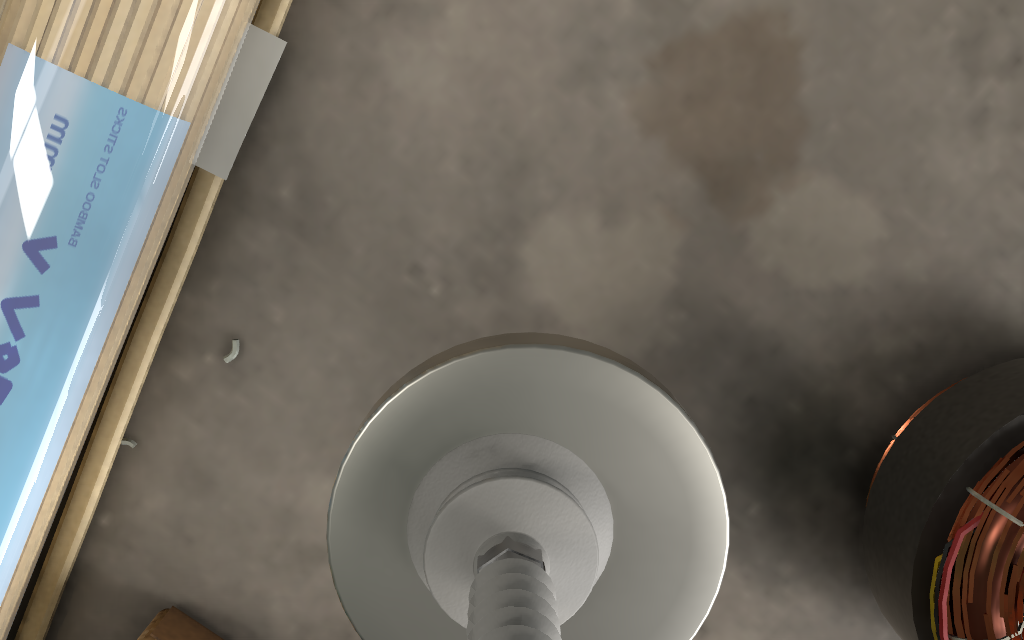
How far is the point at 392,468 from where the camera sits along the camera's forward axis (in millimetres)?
182

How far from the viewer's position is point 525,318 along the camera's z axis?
0.835ft

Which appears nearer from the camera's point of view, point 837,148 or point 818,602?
point 837,148

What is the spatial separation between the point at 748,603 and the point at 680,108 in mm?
156

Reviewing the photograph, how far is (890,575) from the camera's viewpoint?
0.773 feet

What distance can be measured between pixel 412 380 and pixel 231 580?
131mm

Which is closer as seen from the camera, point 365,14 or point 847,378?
point 365,14

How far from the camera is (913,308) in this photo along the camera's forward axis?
0.256 metres

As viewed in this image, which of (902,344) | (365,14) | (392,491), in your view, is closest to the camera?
(392,491)

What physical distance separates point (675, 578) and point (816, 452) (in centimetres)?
9.7

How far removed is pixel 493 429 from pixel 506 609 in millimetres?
48

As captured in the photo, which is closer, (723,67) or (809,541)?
(723,67)

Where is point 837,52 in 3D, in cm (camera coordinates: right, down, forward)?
(9.2, -7.6, 24.2)

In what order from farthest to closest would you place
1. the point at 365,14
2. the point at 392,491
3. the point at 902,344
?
1. the point at 902,344
2. the point at 365,14
3. the point at 392,491

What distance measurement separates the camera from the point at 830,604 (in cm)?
27.4

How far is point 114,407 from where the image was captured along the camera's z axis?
0.251 m

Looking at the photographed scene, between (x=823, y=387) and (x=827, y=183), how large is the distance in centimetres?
6.1

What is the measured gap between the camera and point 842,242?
0.827 feet

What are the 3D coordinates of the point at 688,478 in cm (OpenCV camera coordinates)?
(3.8, 3.4, 18.4)

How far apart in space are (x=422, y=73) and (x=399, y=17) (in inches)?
0.64

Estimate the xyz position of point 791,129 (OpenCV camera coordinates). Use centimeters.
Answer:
(8.0, -5.5, 24.6)

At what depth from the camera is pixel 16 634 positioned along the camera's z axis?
0.868 ft

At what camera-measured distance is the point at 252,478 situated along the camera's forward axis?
10.31 inches
